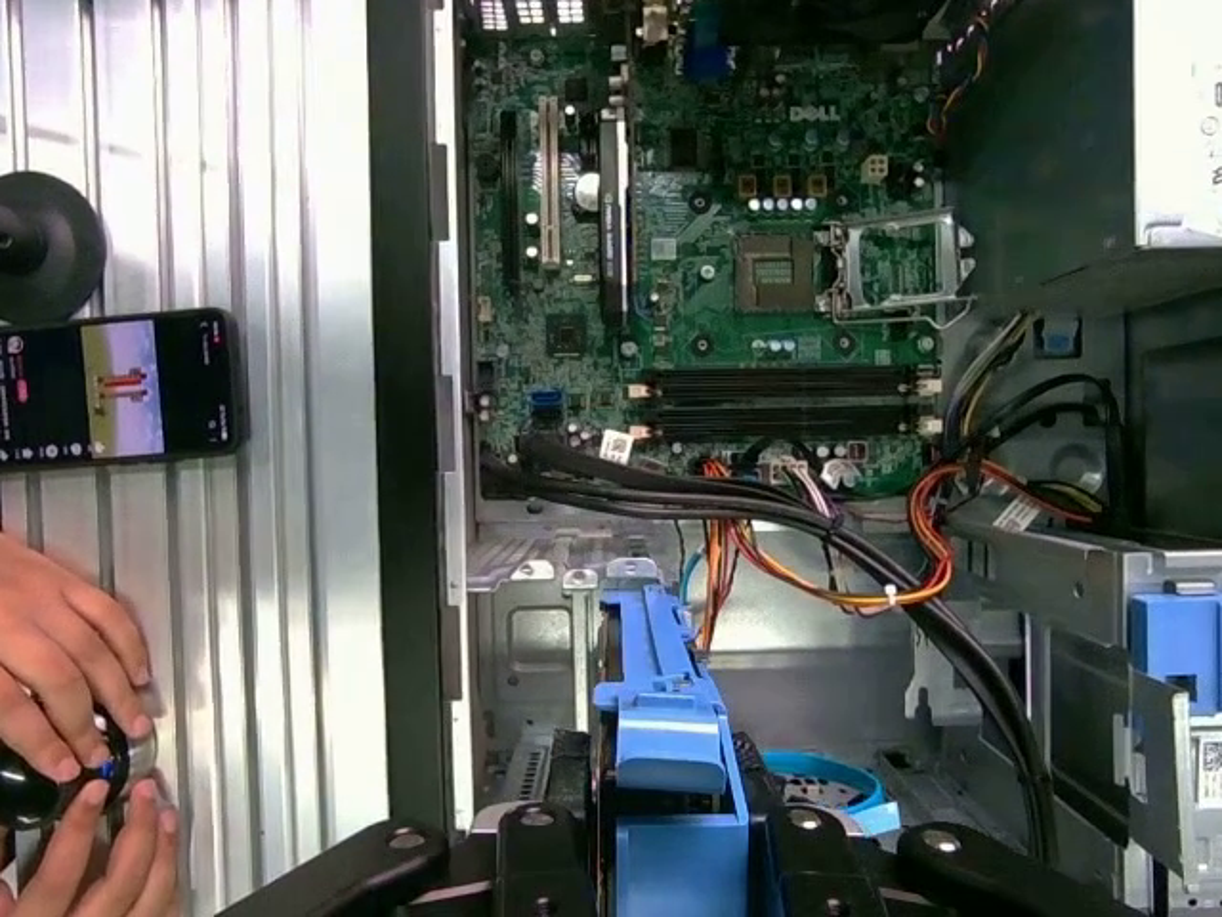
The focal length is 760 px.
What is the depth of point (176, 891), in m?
0.418
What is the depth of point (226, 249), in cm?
41.6
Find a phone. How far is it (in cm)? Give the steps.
Location: (117, 390)
Edges: (110, 317), (124, 461)
Span in pixels = √((124 - 110)² + (461 - 317)²) = 145 px
Actual span ≈ 7.9 cm
Depth = focal length · actual span / span in pixels = 760 · 7.9 / 145 = 41.4 cm
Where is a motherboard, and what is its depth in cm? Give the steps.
Location: (673, 186)
Edges: (705, 37), (705, 453)
Span in pixels = 453 - 37 = 416 px
Actual span ≈ 21.0 cm
Depth = focal length · actual span / span in pixels = 760 · 21.0 / 416 = 38.4 cm
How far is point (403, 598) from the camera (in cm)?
24.6
